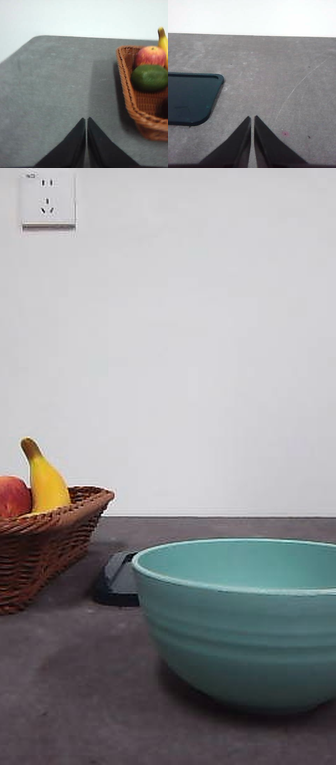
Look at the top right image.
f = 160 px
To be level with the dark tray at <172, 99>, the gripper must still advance 7 in.
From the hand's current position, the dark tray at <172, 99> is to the left.
